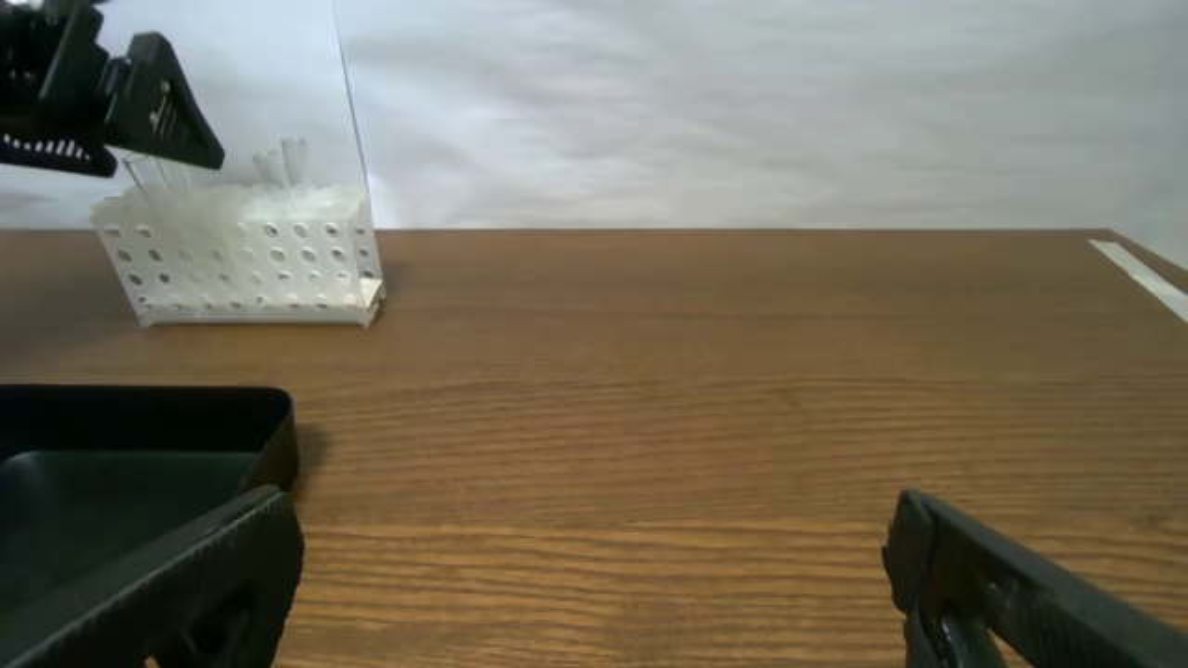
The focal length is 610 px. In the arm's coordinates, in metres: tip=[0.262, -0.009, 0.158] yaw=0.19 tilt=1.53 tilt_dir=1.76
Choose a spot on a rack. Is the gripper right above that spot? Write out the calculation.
Rack: pixel (244, 251)
Going straight down, the gripper lands: below the image
Offset right in the image ≈ -0.259 m
Offset up in the image ≈ 0.339 m
Image right, in the arm's axes = (cos(yaw), sin(yaw)) = (cos(0.19), sin(0.19)) = (0.982, 0.189)
Image up, in the arm's axes = (-sin(yaw), cos(yaw)) = (-0.189, 0.982)
Move = offset right × image right + offset up × image up = -0.259 × (0.982, 0.189) + 0.339 × (-0.189, 0.982) = (-0.318, 0.284) m
New position = tip + move = (0.262, -0.009) + (-0.318, 0.284) = (-0.056, 0.275) m
Length of the move = √((-0.318)² + 0.284²) = 0.426 m
Lined up (within 0.02 m)? 0.426 ≥ 0.02, so no
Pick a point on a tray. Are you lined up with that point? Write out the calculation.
Tray: pixel (112, 487)
Going straight down, the gripper lands: below the image
Offset right in the image ≈ -0.263 m
Offset up in the image ≈ 0.168 m
Image right, in the arm's axes = (cos(yaw), sin(yaw)) = (cos(0.19), sin(0.19)) = (0.982, 0.189)
Image up, in the arm's axes = (-sin(yaw), cos(yaw)) = (-0.189, 0.982)
Move = offset right × image right + offset up × image up = -0.263 × (0.982, 0.189) + 0.168 × (-0.189, 0.982) = (-0.290, 0.115) m
New position = tip + move = (0.262, -0.009) + (-0.290, 0.115) = (-0.028, 0.106) m
Length of the move = √((-0.290)² + 0.115²) = 0.312 m
Lined up (within 0.02 m)? 0.312 ≥ 0.02, so no
